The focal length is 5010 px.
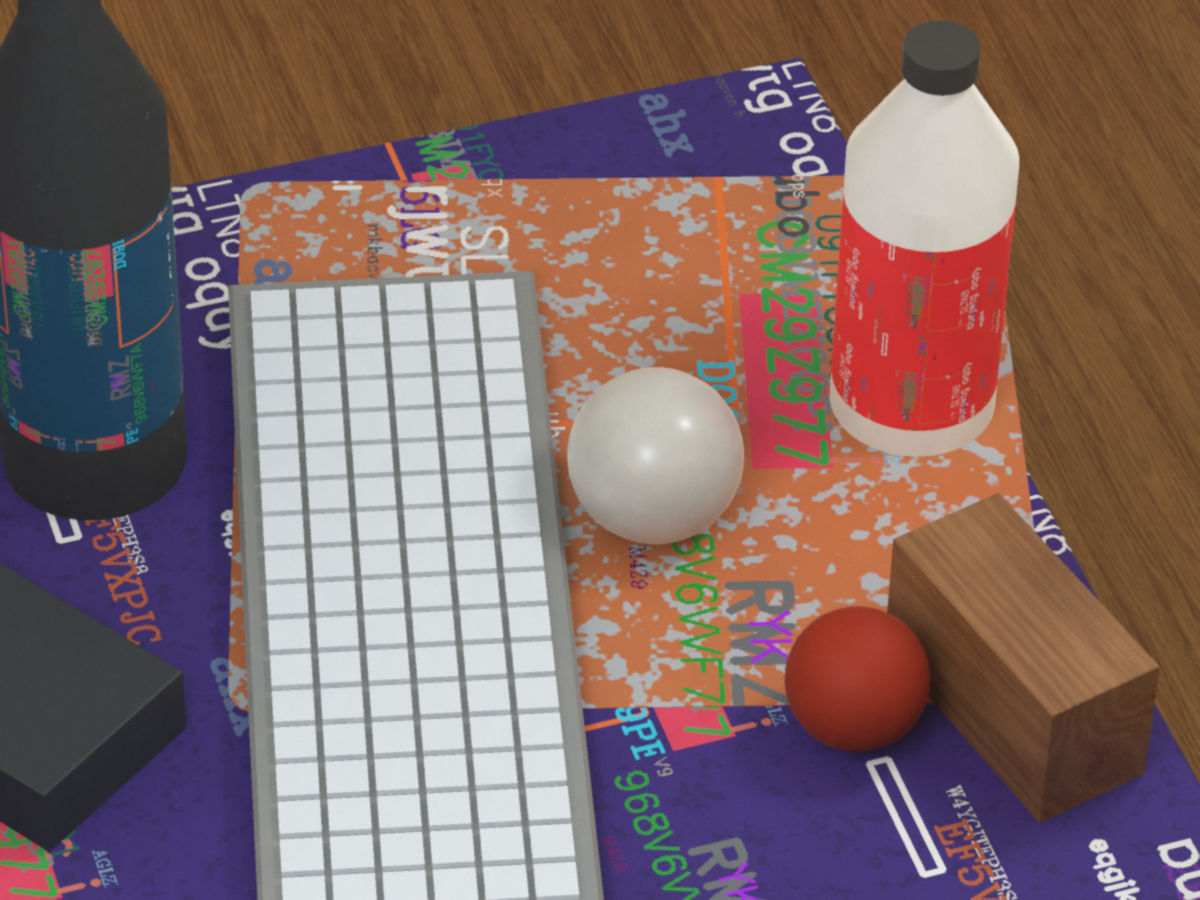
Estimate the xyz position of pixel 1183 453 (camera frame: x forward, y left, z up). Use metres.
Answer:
(3.367, -0.393, -0.002)

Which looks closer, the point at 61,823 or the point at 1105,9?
the point at 61,823

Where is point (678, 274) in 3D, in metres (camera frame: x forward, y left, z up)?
(2.149, -0.034, 0.075)

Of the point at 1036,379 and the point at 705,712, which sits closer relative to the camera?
the point at 705,712

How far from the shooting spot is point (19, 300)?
6.434ft

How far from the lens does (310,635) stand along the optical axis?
6.488ft

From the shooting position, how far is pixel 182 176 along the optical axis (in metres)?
3.547

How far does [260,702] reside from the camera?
1.952 m

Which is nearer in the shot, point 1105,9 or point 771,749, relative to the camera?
point 771,749

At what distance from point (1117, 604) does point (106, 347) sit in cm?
140.6

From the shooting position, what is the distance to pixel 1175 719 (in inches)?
125.87

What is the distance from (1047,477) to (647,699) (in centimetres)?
140.4

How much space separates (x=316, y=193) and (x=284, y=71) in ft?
4.791

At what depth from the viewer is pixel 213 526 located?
2.039 metres

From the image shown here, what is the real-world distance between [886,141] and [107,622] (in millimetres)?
365

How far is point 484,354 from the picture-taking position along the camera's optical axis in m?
2.088

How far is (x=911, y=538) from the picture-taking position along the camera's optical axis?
76.87 inches
